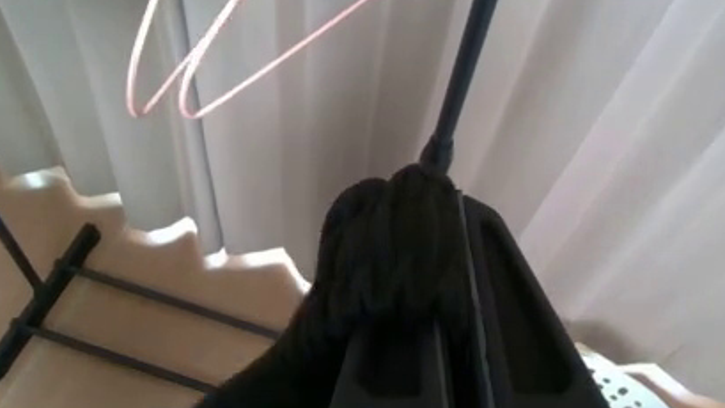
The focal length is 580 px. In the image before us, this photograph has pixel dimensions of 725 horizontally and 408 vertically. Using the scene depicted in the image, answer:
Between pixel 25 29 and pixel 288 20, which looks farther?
pixel 25 29

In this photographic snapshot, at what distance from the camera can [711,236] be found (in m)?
0.94

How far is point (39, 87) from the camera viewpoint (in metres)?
1.22

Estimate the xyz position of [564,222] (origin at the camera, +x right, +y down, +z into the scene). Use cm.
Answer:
(37.3, 3.4, 104.3)

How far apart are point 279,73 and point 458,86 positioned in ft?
1.77

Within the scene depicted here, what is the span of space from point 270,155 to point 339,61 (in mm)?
320

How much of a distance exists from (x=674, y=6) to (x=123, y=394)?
1.23m

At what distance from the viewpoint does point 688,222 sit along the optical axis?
93.2 cm

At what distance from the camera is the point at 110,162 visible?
1393 mm

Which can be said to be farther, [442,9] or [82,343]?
[82,343]

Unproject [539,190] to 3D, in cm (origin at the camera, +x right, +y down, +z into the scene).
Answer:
(30.9, -2.3, 99.1)

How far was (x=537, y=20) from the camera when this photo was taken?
2.642 feet

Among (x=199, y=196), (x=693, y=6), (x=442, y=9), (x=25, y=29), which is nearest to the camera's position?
(x=693, y=6)

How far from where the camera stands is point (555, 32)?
0.80m

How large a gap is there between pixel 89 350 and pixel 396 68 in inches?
36.04

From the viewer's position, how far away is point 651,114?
81.3 cm

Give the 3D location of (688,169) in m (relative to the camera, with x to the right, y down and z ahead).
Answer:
(0.495, -0.053, 0.848)

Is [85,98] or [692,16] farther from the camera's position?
[85,98]

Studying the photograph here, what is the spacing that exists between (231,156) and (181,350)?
47.4 cm

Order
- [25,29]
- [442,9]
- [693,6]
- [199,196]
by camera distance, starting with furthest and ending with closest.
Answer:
1. [199,196]
2. [25,29]
3. [442,9]
4. [693,6]

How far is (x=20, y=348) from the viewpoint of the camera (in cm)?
127.5

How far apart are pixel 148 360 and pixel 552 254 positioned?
2.960 feet

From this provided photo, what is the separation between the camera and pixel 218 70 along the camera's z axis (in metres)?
0.99
